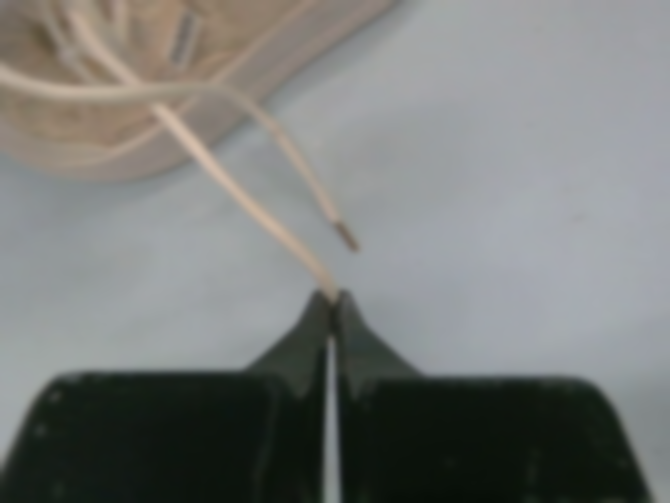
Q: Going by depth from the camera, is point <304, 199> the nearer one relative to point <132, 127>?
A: no
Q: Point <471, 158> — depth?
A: 0.198 meters
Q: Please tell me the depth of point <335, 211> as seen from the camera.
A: 0.221 meters
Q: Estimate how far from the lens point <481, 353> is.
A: 0.225 meters
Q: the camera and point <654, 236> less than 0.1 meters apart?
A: no
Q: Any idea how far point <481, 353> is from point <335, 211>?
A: 0.112 meters
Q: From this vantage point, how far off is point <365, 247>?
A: 0.223 meters
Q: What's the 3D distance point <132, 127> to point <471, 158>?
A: 0.159 meters
